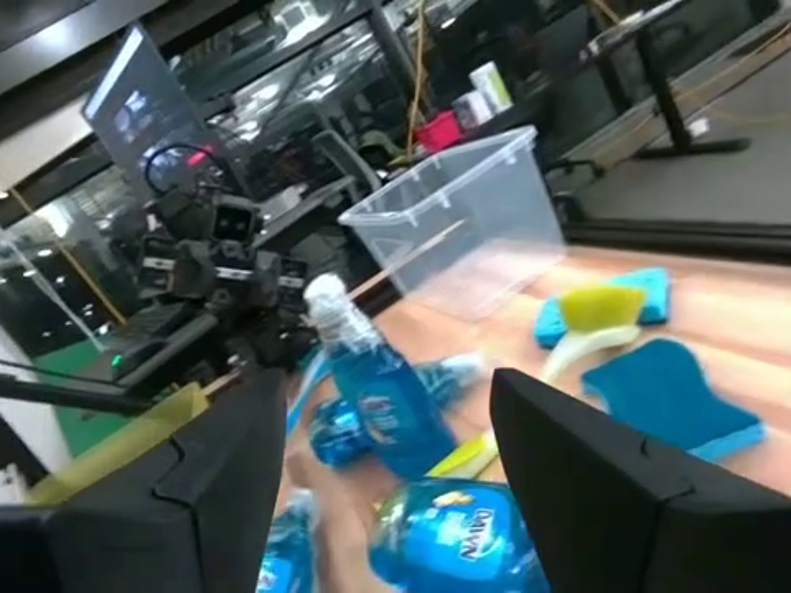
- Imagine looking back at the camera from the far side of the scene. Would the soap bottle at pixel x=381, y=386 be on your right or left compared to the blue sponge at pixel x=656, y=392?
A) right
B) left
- A
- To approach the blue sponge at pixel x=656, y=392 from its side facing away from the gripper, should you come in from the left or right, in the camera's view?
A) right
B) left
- A
